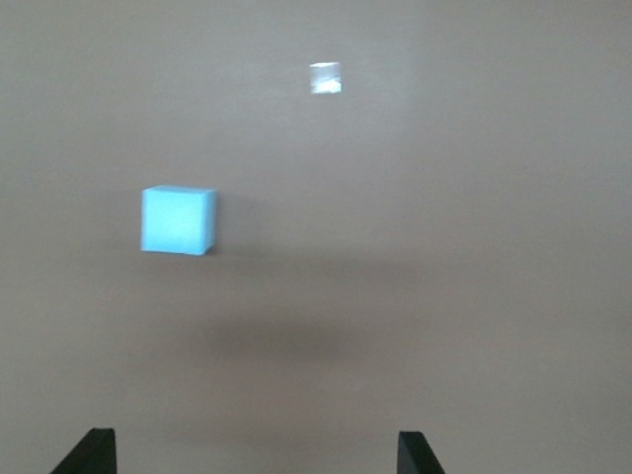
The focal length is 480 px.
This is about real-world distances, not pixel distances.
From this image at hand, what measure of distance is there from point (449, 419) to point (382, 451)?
3.62 inches

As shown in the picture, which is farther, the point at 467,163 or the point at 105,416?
the point at 105,416

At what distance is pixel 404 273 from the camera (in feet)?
1.78

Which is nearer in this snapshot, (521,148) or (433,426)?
(521,148)

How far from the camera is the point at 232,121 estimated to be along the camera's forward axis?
19.77 inches

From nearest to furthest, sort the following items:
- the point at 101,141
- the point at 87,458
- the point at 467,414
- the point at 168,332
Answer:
1. the point at 87,458
2. the point at 101,141
3. the point at 168,332
4. the point at 467,414

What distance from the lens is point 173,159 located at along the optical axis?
1.663ft

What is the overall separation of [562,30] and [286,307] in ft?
1.33

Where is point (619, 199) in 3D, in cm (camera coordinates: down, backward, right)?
(-4.0, -53.7, 32.8)

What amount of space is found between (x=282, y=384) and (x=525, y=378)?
290 mm

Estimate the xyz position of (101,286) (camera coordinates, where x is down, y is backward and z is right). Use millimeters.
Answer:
(57, -530, -244)

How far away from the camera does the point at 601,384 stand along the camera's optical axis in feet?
1.90

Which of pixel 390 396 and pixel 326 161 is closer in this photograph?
pixel 326 161

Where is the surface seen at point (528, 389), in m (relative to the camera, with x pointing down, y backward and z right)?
(0.183, -0.577, 0.255)

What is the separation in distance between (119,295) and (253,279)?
15.6 centimetres

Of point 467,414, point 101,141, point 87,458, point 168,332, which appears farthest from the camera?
point 467,414

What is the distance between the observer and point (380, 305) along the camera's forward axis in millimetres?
548

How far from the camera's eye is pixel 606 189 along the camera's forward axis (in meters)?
0.53

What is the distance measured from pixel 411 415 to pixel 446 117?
34.7cm

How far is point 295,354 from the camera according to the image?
21.86 inches

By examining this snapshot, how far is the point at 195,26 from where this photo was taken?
0.48 metres

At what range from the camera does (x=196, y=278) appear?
1.749 feet

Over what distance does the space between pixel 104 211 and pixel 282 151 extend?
0.21 meters
